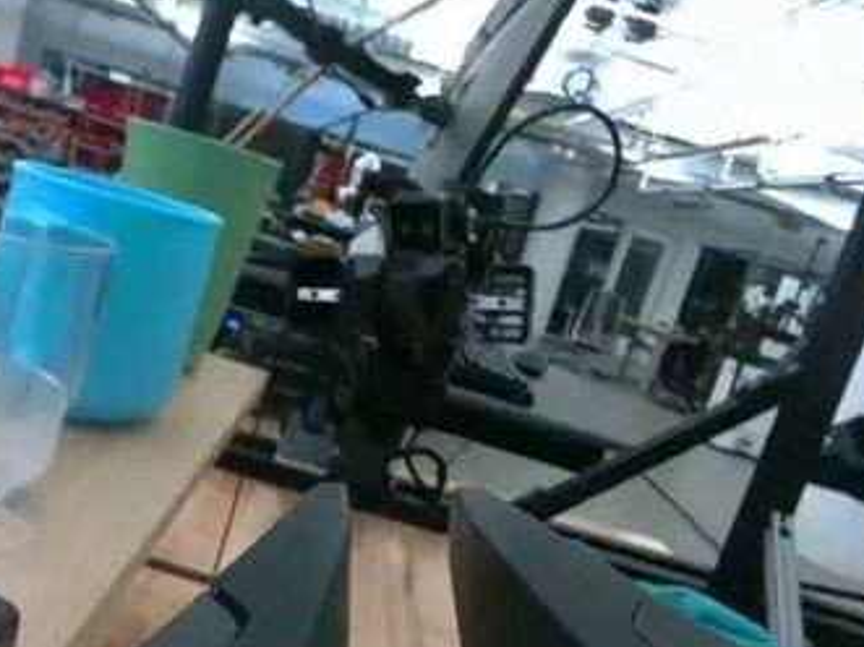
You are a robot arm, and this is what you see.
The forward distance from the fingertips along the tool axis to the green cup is 33.1 centimetres.
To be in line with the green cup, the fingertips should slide 8.3 centimetres to the left.
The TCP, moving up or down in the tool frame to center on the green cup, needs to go 1.0 centimetres up.
